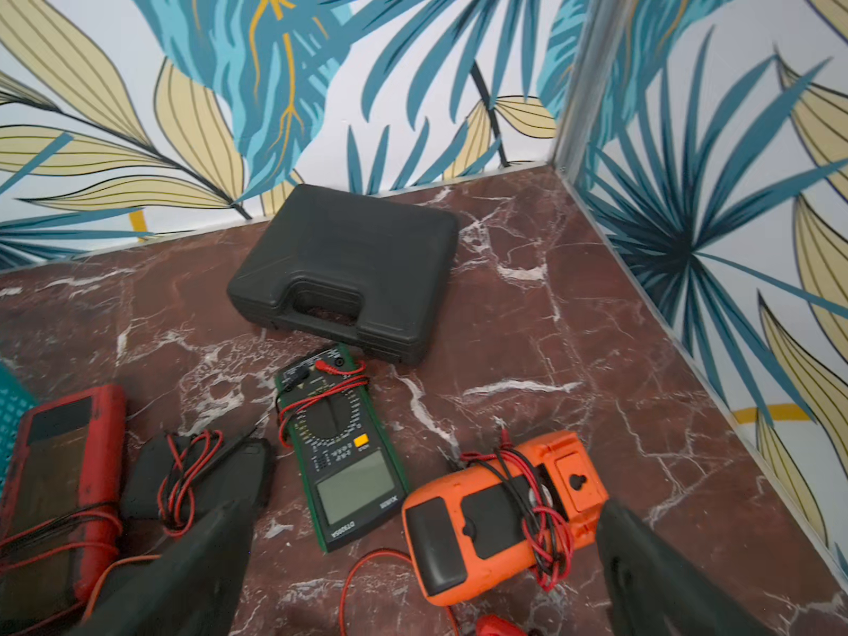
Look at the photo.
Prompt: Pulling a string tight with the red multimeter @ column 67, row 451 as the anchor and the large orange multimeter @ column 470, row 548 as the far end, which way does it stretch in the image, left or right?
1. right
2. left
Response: 1.

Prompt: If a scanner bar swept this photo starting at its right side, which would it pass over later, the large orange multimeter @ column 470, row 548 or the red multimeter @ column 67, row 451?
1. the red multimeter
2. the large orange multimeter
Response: 1.

